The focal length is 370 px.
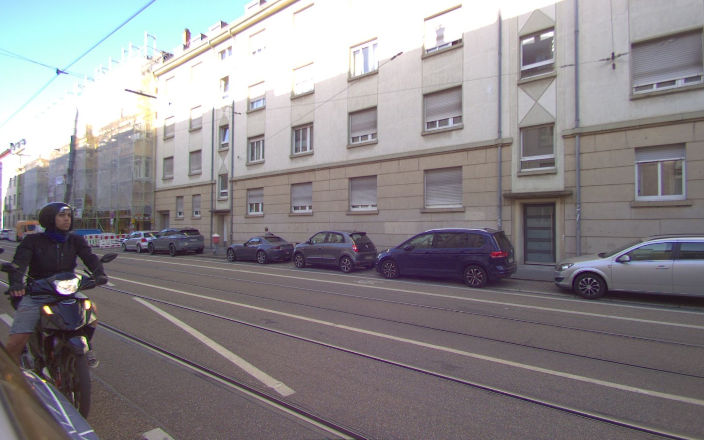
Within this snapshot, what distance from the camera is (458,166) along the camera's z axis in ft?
48.9

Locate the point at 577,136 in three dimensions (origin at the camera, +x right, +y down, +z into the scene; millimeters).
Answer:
(7653, -2647, 12112)

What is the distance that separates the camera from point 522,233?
43.9 ft

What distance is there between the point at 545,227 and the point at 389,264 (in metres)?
6.00

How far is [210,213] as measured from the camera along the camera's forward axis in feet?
83.1

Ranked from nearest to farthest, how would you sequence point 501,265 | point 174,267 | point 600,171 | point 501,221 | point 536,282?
point 501,265, point 536,282, point 600,171, point 501,221, point 174,267

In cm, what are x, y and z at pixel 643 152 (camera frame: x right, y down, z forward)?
(919, -199, 1131)

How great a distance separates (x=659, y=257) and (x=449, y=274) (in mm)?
4751

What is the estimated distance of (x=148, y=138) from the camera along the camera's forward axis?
101 feet

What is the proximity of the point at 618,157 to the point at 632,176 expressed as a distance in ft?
2.32

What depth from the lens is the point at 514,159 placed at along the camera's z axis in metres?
13.5

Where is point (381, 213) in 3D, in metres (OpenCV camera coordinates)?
(1.64, -0.25, 16.95)

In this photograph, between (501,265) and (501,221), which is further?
(501,221)

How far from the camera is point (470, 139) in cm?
1444

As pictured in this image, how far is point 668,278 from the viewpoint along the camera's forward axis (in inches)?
308

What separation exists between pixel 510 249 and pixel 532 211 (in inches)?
159

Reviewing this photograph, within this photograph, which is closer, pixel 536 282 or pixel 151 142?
pixel 536 282

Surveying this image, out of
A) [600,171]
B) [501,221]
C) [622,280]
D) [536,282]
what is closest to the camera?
[622,280]

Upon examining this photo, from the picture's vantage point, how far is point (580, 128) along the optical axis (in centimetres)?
1205

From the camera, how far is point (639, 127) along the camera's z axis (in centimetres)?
1122

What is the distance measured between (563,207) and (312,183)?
39.0 feet

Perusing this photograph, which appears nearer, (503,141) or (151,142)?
(503,141)

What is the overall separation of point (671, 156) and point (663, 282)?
205 inches
